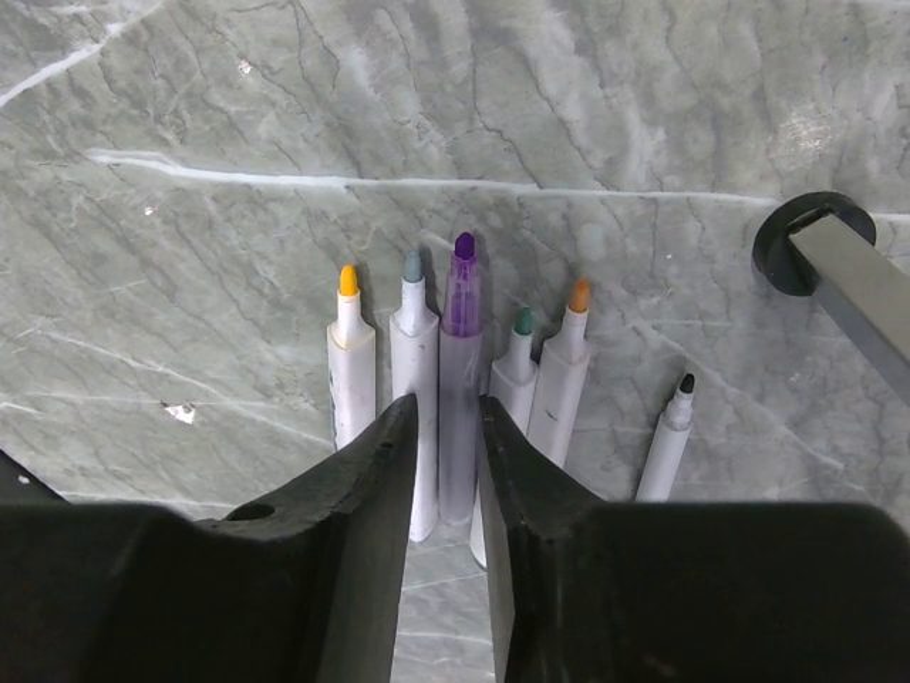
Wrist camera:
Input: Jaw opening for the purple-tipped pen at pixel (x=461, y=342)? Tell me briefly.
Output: Just about 1.0 cm.
